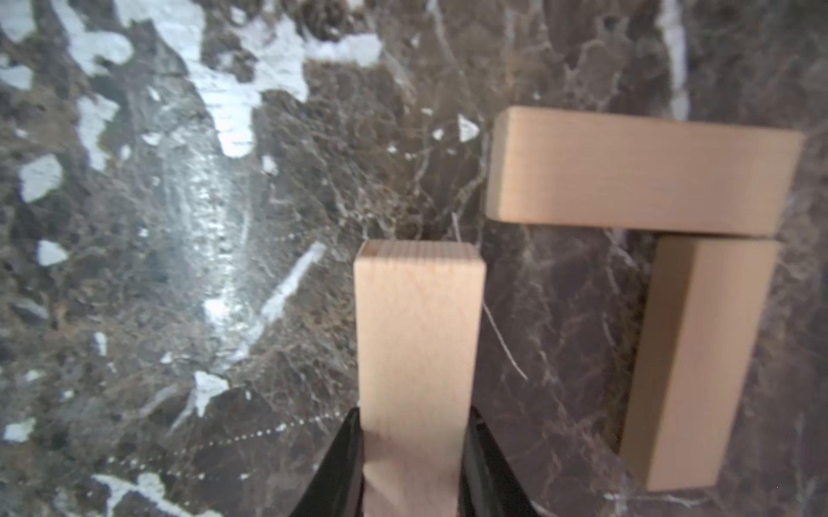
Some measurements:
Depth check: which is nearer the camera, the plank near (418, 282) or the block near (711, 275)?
The plank.

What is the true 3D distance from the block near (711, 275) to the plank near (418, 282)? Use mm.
Approximately 98 millimetres.

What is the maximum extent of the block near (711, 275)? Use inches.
It's 3.5 inches long.

